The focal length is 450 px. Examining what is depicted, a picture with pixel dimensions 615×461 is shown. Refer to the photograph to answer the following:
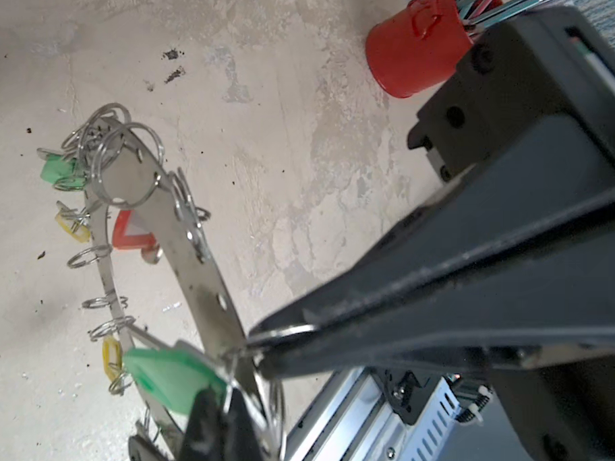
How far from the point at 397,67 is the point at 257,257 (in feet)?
0.87

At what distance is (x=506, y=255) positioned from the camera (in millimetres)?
105

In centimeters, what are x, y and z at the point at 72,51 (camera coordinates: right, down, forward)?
(-18.7, -13.2, 31.8)

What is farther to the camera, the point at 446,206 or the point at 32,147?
the point at 32,147

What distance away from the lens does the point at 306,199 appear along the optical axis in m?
0.46

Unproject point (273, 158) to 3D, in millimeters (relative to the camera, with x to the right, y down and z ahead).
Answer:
(-35, -66, 435)

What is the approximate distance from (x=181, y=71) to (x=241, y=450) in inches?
14.06

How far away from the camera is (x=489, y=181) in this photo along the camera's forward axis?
0.347ft

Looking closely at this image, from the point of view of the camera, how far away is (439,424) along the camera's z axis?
0.53 meters

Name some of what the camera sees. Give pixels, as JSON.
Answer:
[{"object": "green plastic key tag", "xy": [172, 373]}, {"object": "keyring", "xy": [196, 262]}]

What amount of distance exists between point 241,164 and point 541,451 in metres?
0.31

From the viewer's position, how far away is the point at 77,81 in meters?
0.32

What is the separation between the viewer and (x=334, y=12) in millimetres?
514

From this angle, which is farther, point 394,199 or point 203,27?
point 394,199

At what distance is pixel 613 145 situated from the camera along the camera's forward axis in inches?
4.34

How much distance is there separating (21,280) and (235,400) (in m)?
0.27

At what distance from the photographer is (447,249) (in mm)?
102

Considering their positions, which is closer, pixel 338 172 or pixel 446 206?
pixel 446 206
